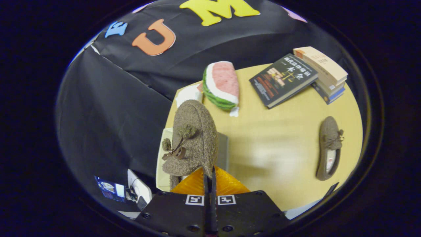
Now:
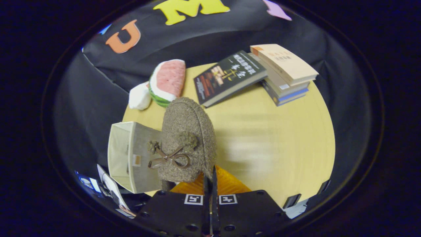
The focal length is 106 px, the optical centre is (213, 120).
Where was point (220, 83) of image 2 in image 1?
[282, 84]
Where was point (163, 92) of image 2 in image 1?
[225, 93]
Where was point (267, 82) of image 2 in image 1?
[317, 83]
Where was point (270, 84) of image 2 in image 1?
[321, 85]
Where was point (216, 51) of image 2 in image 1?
[262, 53]
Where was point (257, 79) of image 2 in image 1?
[311, 80]
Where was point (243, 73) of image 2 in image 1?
[300, 75]
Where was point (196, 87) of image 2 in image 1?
[256, 88]
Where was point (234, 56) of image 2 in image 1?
[285, 59]
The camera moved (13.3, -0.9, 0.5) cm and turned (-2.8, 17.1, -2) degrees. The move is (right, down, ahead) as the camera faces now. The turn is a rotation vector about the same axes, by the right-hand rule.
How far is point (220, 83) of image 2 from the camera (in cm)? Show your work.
Same point in image 1: (282, 84)
Lens distortion: too large to triangulate
Estimated depth: about 34.8 cm
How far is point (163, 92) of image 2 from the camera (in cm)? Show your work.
Same point in image 1: (225, 93)
Lens distortion: too large to triangulate
Estimated depth: about 36.4 cm
